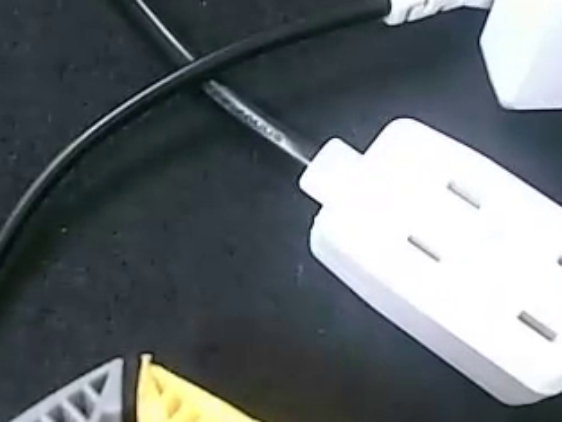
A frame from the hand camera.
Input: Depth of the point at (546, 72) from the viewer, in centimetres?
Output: Approximately 15.9 cm
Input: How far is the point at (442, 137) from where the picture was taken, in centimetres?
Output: Approximately 15.1 cm
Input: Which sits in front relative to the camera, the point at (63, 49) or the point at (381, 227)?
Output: The point at (381, 227)
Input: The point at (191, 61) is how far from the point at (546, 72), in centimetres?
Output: Approximately 6.6 cm
